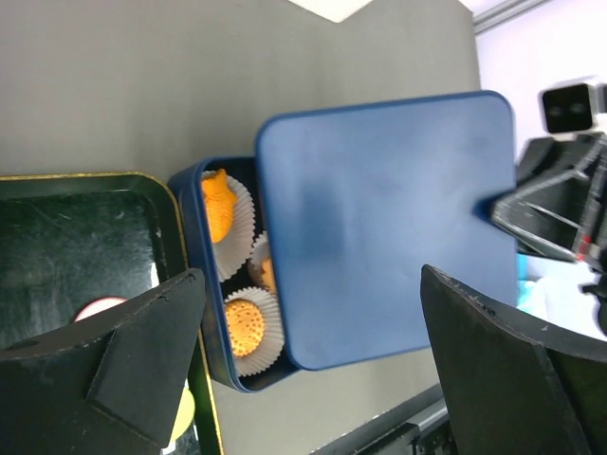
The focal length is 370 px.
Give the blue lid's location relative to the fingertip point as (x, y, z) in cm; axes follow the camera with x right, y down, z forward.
(4.4, -4.5, 9.9)
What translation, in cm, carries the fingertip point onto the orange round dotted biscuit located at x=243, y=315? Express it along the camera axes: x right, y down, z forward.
(-5.9, 5.8, 18.1)
